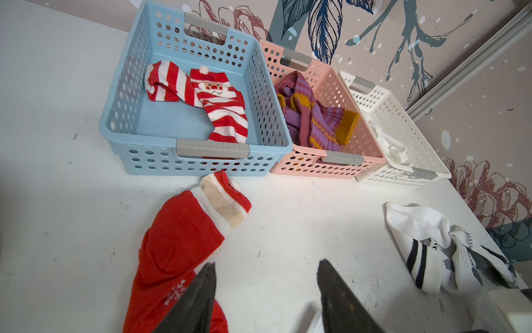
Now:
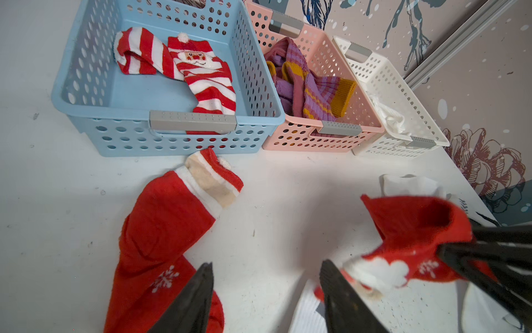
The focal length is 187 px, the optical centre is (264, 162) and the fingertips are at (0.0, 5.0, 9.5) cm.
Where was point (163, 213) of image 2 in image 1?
[178, 230]
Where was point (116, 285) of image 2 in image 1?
[134, 295]
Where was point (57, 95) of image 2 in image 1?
[103, 124]
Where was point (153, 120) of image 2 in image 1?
[178, 147]
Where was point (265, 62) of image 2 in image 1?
[276, 95]
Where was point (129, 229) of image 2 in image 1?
[149, 243]
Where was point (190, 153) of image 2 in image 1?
[205, 174]
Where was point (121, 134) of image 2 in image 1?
[149, 156]
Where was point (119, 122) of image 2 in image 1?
[149, 147]
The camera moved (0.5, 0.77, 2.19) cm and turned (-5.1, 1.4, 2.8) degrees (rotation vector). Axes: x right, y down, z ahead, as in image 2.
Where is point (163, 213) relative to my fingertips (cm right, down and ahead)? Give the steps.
In image 1: (178, 230)
Lens distortion: small
With the camera's turn undone = (178, 230) rotated by (5.1, -1.4, -2.8) degrees = (178, 216)
Disparity in x = 178 - 163 = 15 px
Pixels from centre = 178 - 264 = -86 px
Depth = (focal length × move right - pixels from centre × move ahead) / disparity = (187 × 0.5 - (-86) × 2.19) / 15 = (93.5 - (-188.34)) / 15 = 281.84 / 15 = 18.8 cm
Right of the camera ≈ -10.2 cm
Down from the camera ≈ 4.8 cm
From the fingertips = (right, down, depth) - fingertips = (-10.2, 4.8, 18.8) - (0.0, 5.0, 9.5) = (-10.2, -0.2, 9.3) cm
Would the fingertips close on that exact spot? no
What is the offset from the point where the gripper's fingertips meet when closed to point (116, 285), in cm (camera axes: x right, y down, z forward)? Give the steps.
In image 1: (134, 295)
Lens distortion: small
With the camera's turn undone = (134, 295) rotated by (5.1, -1.4, -2.8) degrees = (141, 279)
Disparity in x = 141 - 116 = 25 px
Pixels from centre = 141 - 264 = -123 px
Depth = (focal length × move right - pixels from centre × move ahead) / disparity = (187 × 0.5 - (-123) × 2.19) / 25 = (93.5 - (-269.37)) / 25 = 362.87 / 25 = 14.5 cm
Right of the camera ≈ -11.5 cm
Down from the camera ≈ 9.0 cm
From the fingertips = (right, down, depth) - fingertips = (-11.5, 9.0, 14.5) - (0.0, 5.0, 9.5) = (-11.5, 4.0, 5.0) cm
Would the fingertips close on that exact spot? no
